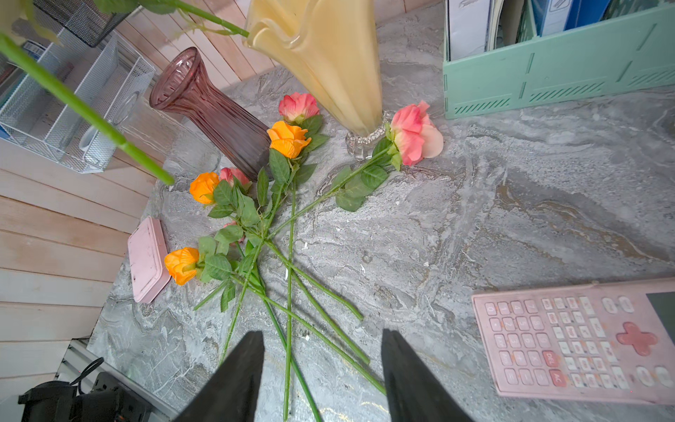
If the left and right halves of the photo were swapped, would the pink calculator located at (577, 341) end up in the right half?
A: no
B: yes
A

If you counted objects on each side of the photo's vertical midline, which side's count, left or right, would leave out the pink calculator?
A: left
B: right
A

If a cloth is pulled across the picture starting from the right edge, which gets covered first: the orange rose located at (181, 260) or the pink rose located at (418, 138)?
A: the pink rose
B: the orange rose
A

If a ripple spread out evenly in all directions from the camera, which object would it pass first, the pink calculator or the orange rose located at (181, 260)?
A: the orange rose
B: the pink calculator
B

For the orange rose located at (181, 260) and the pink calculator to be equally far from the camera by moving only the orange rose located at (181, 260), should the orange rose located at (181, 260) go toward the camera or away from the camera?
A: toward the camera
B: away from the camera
A

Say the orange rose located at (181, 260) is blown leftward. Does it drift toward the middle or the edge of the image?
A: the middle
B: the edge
B

